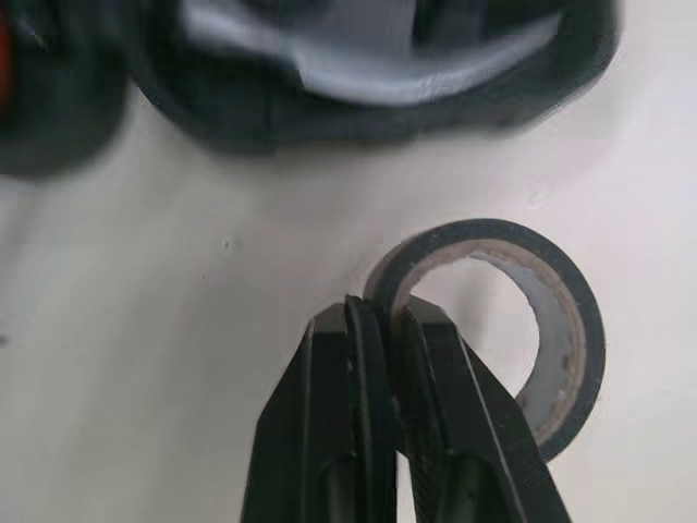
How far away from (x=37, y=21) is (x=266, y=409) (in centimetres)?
14.1

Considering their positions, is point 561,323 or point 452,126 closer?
point 561,323

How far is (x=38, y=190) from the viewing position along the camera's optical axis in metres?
0.137

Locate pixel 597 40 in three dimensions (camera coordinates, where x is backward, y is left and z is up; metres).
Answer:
(-0.130, -0.076, 0.068)

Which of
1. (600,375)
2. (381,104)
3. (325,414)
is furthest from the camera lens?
(381,104)

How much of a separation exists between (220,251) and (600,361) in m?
0.108

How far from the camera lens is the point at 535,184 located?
14.8 centimetres

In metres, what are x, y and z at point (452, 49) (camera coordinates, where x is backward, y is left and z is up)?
(-0.132, -0.032, 0.066)

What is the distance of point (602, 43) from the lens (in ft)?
0.427

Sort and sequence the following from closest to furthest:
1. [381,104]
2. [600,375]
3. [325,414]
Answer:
1. [325,414]
2. [600,375]
3. [381,104]

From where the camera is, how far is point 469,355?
0.255ft

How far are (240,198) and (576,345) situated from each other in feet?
0.343

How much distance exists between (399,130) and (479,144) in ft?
0.112

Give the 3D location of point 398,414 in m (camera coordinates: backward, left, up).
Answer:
(-0.076, -0.009, -0.027)

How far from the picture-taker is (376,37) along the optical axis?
130mm

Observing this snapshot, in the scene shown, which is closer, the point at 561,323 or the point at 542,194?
the point at 561,323

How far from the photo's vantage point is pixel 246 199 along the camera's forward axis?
0.140 metres

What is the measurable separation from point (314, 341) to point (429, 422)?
0.076 ft

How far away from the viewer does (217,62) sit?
12.6 centimetres

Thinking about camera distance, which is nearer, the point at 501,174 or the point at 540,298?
the point at 540,298

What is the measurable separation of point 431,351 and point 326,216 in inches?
3.02

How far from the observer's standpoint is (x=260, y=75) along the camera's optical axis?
12.8 centimetres

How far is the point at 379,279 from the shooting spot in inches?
3.39
